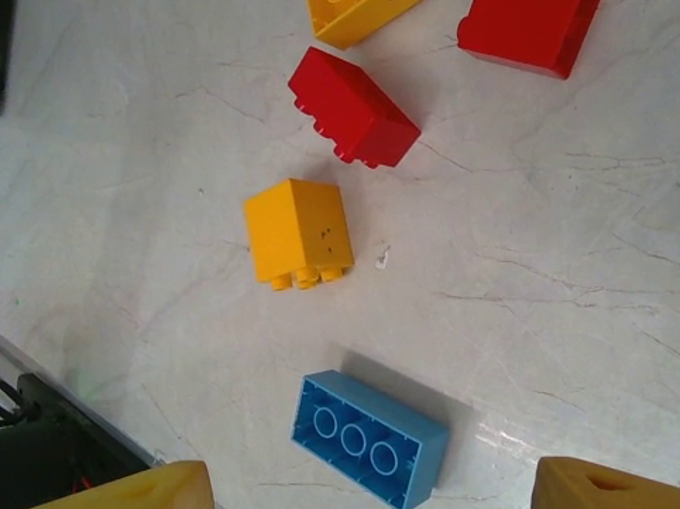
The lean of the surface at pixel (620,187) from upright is 90 degrees.
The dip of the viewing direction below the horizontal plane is 49 degrees.
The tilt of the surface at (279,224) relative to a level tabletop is 2 degrees.
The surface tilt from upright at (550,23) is 89 degrees.
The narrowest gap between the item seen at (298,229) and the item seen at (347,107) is 2.4 centimeters.
